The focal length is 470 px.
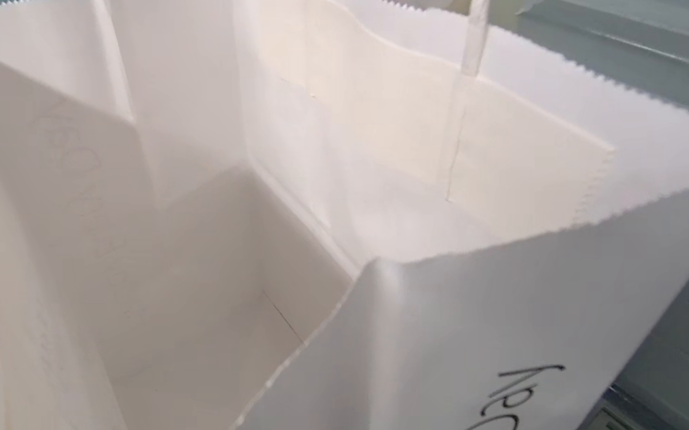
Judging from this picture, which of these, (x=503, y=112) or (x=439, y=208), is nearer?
(x=503, y=112)

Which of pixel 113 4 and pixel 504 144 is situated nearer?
pixel 504 144

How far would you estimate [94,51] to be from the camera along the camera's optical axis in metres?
0.182

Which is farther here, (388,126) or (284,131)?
(284,131)

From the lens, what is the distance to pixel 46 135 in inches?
7.19

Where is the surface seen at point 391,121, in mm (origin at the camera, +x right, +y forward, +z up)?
(14, 170, 30)

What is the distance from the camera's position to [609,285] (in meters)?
0.109

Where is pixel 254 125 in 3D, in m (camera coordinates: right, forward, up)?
(-0.048, 0.242, 0.044)

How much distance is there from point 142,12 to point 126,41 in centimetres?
1.4

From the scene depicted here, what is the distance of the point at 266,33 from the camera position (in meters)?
0.209

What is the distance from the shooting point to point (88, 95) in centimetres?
18.8

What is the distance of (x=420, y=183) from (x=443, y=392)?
0.080 meters

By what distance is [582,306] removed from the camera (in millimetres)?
110

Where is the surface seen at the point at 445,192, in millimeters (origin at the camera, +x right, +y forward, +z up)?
(30, 167, 7)

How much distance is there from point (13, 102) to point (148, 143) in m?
0.063

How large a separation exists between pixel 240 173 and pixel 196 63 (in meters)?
0.064

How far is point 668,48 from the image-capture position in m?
0.248

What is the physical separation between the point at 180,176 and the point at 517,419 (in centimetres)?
17.8

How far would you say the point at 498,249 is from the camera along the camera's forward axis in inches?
3.44

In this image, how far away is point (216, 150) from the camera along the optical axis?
0.797 ft

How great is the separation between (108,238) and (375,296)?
19.2 centimetres

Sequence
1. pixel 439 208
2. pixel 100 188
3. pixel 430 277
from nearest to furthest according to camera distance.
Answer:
pixel 430 277 < pixel 439 208 < pixel 100 188

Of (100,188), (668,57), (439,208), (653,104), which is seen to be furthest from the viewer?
(668,57)
